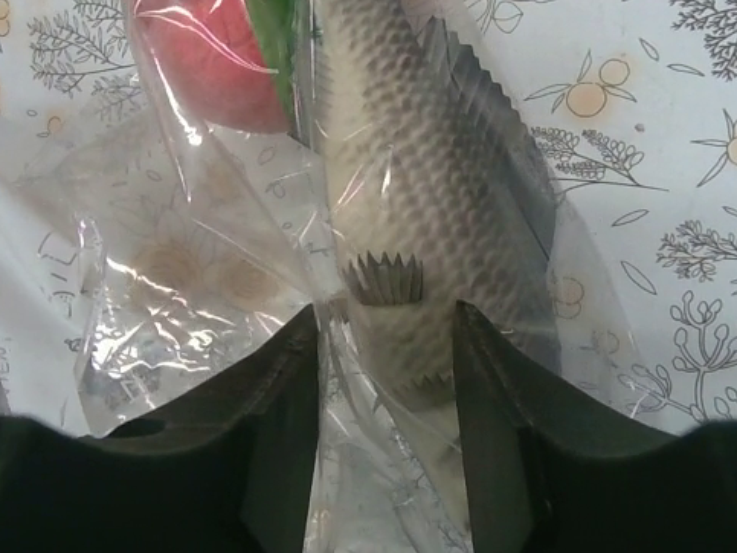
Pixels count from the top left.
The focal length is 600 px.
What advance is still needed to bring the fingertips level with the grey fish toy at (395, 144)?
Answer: 2.9 cm.
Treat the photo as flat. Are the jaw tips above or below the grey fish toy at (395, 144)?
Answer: Below.
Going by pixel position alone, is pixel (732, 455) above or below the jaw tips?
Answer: Below.
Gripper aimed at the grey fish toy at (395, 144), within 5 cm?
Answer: yes
